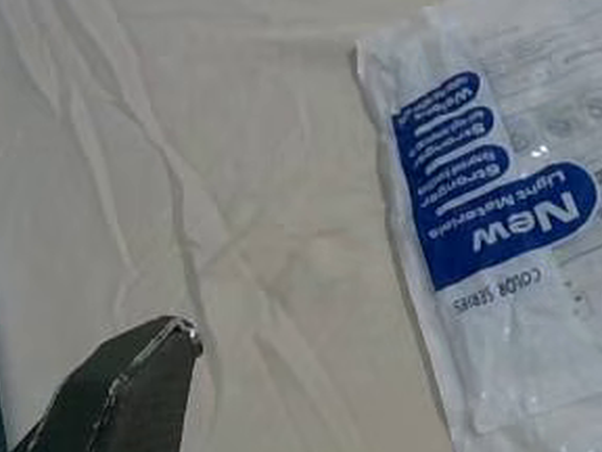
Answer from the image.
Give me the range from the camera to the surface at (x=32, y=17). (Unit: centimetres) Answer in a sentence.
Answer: I'd say 68.7 centimetres.
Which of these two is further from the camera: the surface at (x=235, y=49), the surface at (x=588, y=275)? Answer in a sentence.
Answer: The surface at (x=235, y=49) is the farther one.
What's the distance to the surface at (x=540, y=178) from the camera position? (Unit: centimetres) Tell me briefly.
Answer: 42.4 centimetres, roughly.
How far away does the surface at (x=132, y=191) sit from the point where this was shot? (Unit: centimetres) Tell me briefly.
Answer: 55.5 centimetres or so.
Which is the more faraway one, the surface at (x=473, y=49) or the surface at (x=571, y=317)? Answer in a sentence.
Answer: The surface at (x=473, y=49) is the more distant one.
